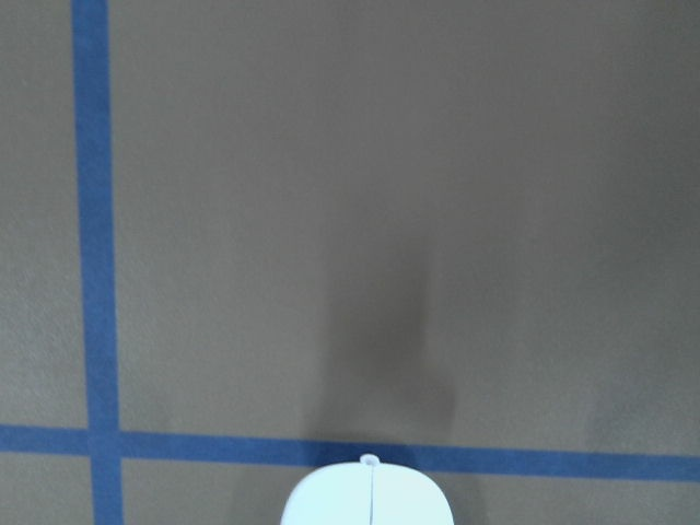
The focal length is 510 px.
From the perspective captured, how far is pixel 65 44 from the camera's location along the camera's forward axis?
14.3 cm

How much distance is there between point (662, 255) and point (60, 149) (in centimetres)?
18.6

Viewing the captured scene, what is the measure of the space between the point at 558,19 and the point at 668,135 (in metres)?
0.048

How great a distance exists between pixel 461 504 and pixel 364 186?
0.375 ft

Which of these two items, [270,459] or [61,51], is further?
[270,459]

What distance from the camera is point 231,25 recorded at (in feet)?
0.469

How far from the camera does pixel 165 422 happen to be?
0.546 feet

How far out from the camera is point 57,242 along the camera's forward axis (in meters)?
0.154

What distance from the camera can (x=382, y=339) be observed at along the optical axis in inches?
6.41

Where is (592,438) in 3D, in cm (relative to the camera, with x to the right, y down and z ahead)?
(8.2, 5.9, 17.2)

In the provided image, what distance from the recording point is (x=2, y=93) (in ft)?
0.477

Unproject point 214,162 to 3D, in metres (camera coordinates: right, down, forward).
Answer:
(-0.040, -0.030, 0.150)

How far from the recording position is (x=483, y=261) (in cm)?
15.8

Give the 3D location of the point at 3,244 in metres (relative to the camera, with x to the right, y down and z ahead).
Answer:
(-0.106, -0.006, 0.154)

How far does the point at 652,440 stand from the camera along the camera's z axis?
0.172 meters

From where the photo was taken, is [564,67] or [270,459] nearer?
[564,67]

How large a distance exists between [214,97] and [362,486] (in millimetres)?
122

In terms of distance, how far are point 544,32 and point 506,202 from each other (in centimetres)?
4.9

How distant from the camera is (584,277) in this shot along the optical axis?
0.160 meters

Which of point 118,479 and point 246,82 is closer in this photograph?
point 246,82

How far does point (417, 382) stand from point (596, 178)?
0.084m
